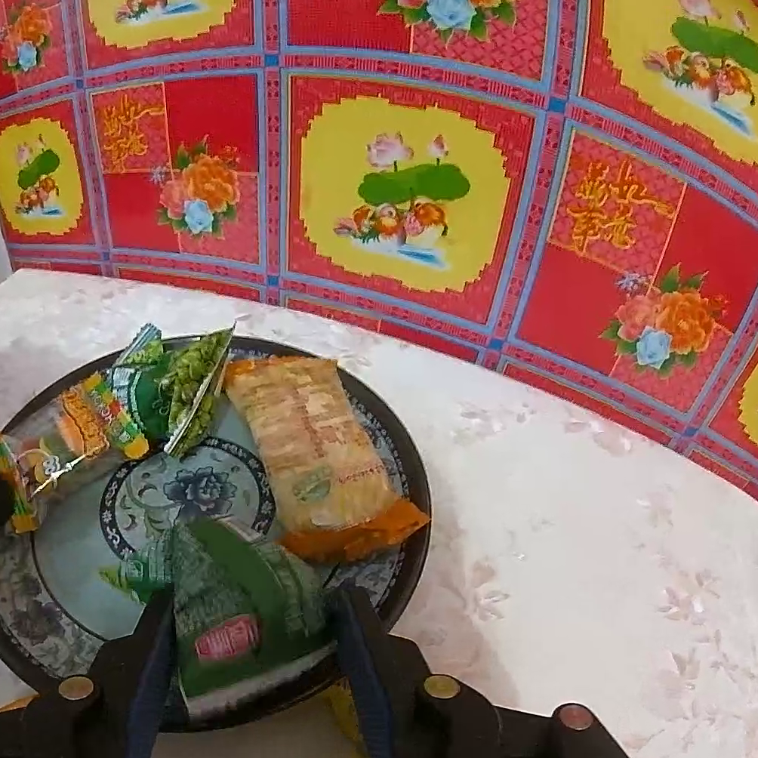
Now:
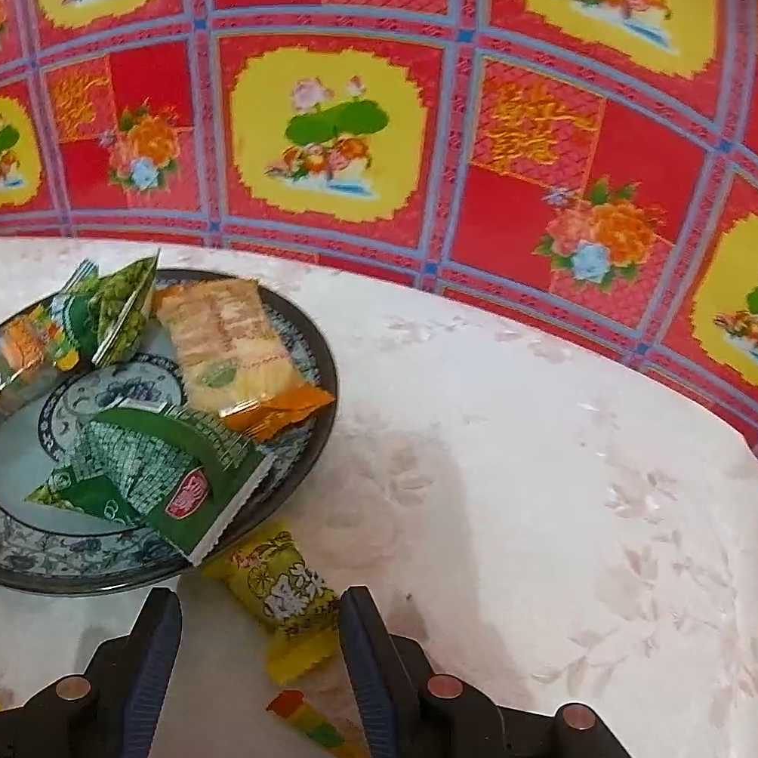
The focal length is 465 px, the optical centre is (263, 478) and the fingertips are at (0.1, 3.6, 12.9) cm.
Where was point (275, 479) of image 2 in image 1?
[373, 602]
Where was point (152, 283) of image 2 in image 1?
[225, 360]
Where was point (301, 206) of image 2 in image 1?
[368, 269]
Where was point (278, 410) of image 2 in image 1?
[374, 530]
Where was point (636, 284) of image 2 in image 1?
[692, 371]
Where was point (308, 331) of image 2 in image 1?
[390, 425]
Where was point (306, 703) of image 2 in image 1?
out of view
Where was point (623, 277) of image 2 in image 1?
[682, 364]
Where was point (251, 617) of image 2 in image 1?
[342, 738]
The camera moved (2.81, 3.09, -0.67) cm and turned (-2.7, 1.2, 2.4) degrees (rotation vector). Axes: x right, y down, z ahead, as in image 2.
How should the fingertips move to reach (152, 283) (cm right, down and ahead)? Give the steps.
Match in image 1: (225, 360)
Lens distortion: too large to triangulate
Depth ≈ 19.0 cm
Right of the camera ≈ -5.0 cm
Down from the camera ≈ -8.7 cm
From the fingertips = (right, down, depth) - fingertips = (-5.0, -8.7, 19.0) - (0.1, 3.6, 12.9) = (-5.1, -12.3, 6.1) cm
If I closed now, would that point be between the fingertips? no
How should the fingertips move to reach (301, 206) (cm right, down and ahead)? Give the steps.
Match in image 1: (368, 269)
Lens distortion: too large to triangulate
Depth ≈ 25.1 cm
Right of the camera ≈ 2.4 cm
Down from the camera ≈ -16.8 cm
From the fingertips = (right, down, depth) - fingertips = (2.4, -16.8, 25.1) - (0.1, 3.6, 12.9) = (2.3, -20.4, 12.2) cm
If I closed now, would that point be between the fingertips? no
